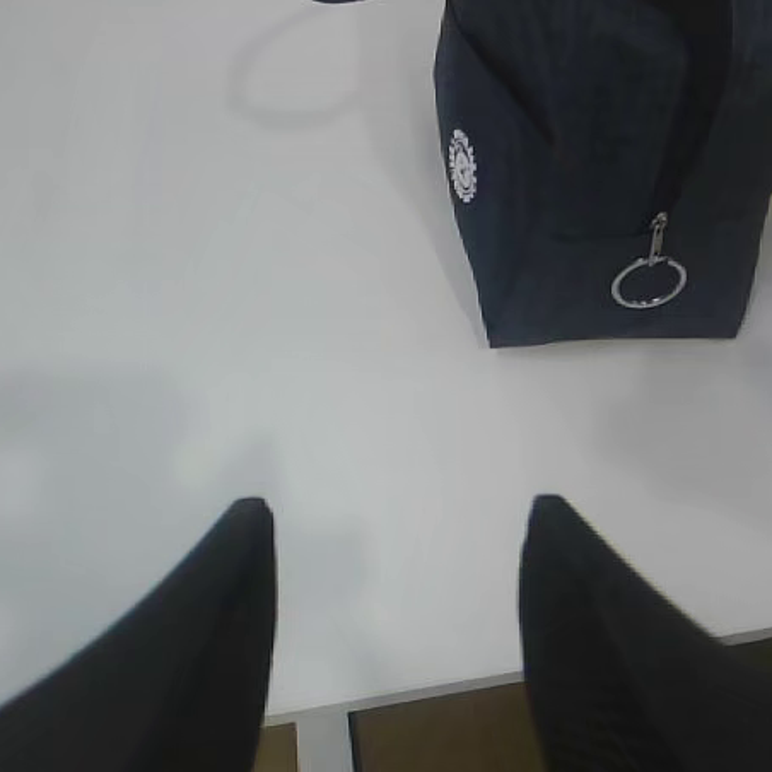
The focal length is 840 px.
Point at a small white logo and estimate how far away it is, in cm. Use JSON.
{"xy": [462, 156], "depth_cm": 40.1}
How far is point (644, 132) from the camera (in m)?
0.302
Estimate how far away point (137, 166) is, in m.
0.516
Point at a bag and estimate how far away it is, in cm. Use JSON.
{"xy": [632, 96], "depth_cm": 29.5}
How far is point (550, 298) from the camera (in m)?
0.368
